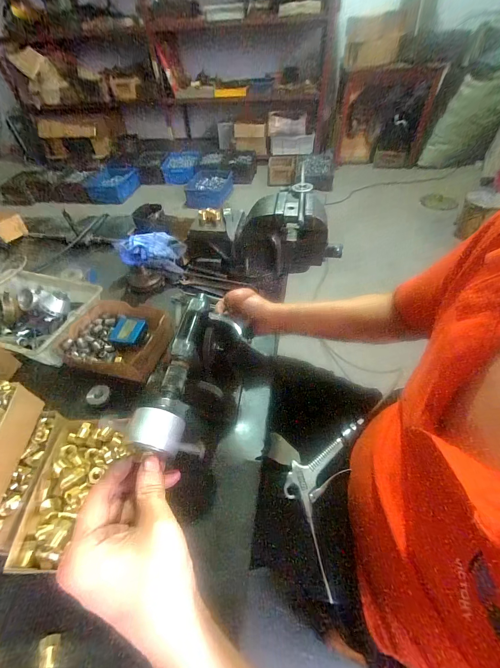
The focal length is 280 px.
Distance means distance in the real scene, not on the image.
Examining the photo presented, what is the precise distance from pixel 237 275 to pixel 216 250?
0.257 ft

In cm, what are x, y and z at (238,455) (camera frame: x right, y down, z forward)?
(-1.6, 16.9, 38.5)

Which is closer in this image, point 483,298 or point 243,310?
point 483,298

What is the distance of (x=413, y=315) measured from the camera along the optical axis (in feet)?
1.383

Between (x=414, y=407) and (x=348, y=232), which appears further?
(x=348, y=232)

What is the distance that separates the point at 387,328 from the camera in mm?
440

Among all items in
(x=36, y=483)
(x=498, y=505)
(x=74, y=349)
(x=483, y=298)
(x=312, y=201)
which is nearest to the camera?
(x=498, y=505)

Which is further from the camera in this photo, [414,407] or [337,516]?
[337,516]

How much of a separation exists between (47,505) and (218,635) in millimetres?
242

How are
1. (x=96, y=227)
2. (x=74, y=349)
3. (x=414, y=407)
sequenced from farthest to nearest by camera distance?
(x=96, y=227) > (x=74, y=349) > (x=414, y=407)

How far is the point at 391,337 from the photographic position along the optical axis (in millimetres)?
443

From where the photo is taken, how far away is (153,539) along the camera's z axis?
0.182 metres

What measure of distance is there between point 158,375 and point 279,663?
79.4 cm

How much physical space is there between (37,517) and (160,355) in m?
0.257

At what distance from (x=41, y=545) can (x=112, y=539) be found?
184 millimetres

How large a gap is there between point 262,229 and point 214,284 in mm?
163

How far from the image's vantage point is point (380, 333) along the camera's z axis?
0.445 meters

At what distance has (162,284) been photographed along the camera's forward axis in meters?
0.633

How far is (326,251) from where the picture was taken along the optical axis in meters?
0.618

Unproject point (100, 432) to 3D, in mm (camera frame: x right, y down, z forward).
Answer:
(-197, 129, 364)

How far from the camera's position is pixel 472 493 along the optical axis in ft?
0.497

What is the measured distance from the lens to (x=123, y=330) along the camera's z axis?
1.649 feet

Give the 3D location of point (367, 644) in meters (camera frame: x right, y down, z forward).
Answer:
(0.153, 0.404, 0.360)
